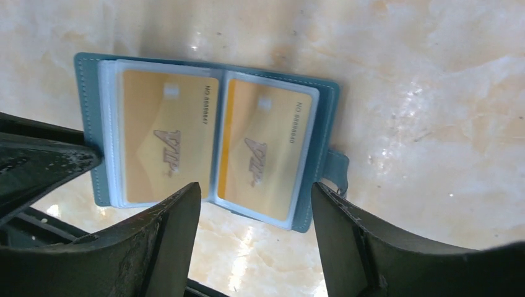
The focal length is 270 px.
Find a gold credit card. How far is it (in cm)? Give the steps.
Pixel: (168, 108)
Endpoints: (123, 136), (213, 136)
Apparent span = 213 - 123 = 90 px
True span ~ 5.3 cm
Distance = focal length * true span / apparent span = 270 * 5.3 / 90 = 15.9 cm
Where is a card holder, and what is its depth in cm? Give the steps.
Pixel: (241, 185)
Endpoints: (84, 124), (347, 159)
Apparent span = sqrt((347 - 84)**2 + (159 - 124)**2) = 265 px
True span ~ 16.1 cm
Distance = focal length * true span / apparent span = 270 * 16.1 / 265 = 16.4 cm
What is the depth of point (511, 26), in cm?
13.2
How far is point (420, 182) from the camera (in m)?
0.167
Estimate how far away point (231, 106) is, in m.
0.168
